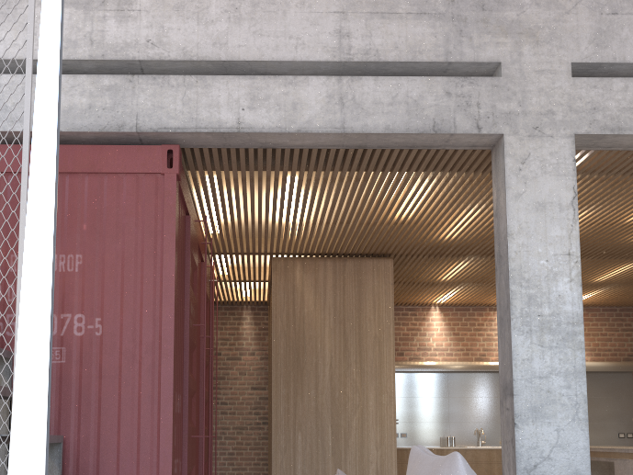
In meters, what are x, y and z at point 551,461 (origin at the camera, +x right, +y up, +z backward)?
(1.66, -1.58, -5.62)

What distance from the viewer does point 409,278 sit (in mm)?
11566

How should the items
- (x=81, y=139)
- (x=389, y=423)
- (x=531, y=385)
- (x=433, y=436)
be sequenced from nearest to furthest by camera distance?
1. (x=531, y=385)
2. (x=81, y=139)
3. (x=389, y=423)
4. (x=433, y=436)

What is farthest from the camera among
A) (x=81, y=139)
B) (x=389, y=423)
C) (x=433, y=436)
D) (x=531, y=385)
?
(x=433, y=436)

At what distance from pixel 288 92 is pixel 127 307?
199cm

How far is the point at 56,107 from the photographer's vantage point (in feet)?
6.54

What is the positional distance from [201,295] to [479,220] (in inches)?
121

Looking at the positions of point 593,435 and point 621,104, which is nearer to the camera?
point 621,104

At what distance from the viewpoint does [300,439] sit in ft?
30.6

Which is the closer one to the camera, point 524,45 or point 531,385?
point 531,385

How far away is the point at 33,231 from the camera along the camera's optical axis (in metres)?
1.91

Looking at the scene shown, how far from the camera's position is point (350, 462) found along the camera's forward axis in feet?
30.5

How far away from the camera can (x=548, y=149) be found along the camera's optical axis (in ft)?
20.3

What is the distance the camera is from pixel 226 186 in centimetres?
730

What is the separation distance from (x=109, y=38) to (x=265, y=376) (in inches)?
323

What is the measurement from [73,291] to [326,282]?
14.6 feet

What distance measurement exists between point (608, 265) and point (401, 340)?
13.1 feet

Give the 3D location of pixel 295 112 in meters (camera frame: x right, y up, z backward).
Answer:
(-0.16, 0.92, -6.13)

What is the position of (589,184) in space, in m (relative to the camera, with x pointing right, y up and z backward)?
(2.42, 0.46, -7.42)

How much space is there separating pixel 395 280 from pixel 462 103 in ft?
19.2

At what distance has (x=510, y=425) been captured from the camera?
18.9 ft

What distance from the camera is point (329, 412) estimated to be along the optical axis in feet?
30.9
